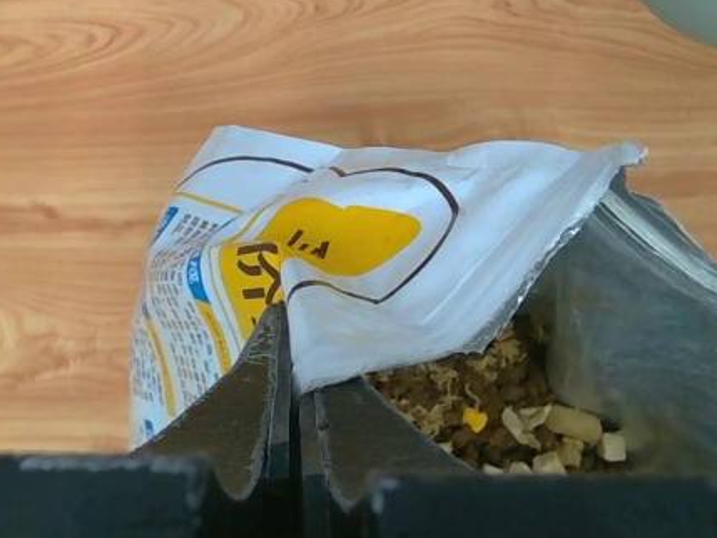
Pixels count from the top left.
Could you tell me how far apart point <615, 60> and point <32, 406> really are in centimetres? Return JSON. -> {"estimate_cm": 40.3}
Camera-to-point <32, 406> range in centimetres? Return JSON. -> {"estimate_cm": 44.4}
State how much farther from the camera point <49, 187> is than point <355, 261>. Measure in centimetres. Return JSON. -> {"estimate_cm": 30.9}
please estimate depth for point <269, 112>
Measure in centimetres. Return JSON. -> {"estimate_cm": 42.9}
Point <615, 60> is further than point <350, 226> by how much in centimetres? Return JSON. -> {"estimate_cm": 26.1}
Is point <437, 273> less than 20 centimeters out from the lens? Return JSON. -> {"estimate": true}
